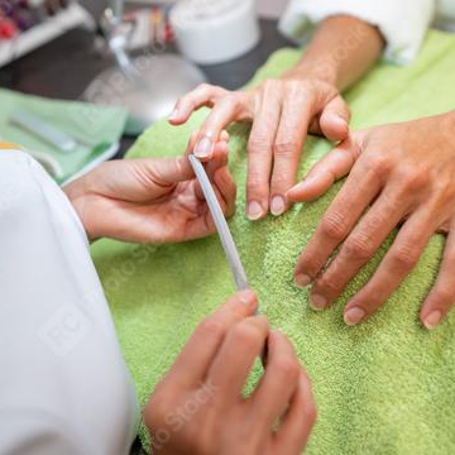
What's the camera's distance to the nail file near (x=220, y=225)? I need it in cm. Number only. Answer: 49.6
